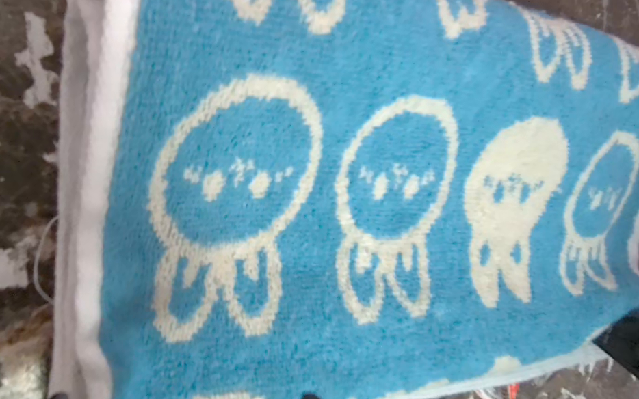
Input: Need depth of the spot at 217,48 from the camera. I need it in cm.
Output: 9.4
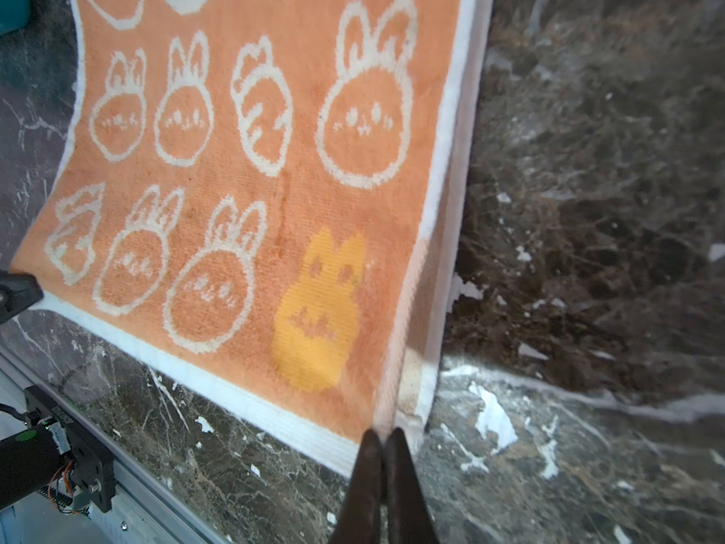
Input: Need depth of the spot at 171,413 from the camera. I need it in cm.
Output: 26.3
